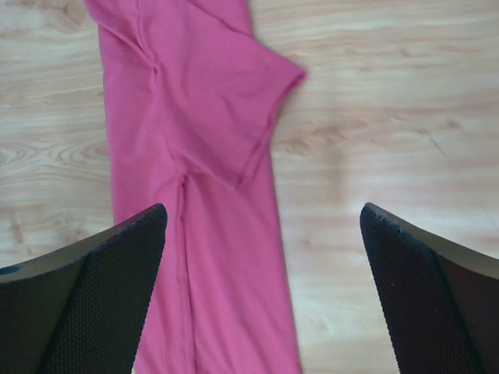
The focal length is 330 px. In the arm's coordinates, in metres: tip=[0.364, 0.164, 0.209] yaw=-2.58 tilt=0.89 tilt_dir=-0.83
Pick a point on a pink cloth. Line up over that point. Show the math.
Pink cloth: pixel (196, 91)
Going straight down, the gripper lands at: (305, 190)
Error right in the image ≈ -0.118 m
Error up in the image ≈ 0.107 m
Image right, in the arm's axes = (cos(yaw), sin(yaw)) = (cos(-2.58), sin(-2.58)) = (-0.846, -0.533)
Image up, in the arm's axes = (-sin(yaw), cos(yaw)) = (0.533, -0.846)
Move = error right * image right + error up * image up = -0.118 * (-0.846, -0.533) + 0.107 * (0.533, -0.846) = (0.157, -0.028) m
Target = tip + move = (0.364, 0.164) + (0.157, -0.028) = (0.521, 0.136) m
Distance to move = sqrt(0.157^2 + (-0.028)^2) = 0.159 m
Lined up already (within 0.02 m)? 0.159 >= 0.02, so no
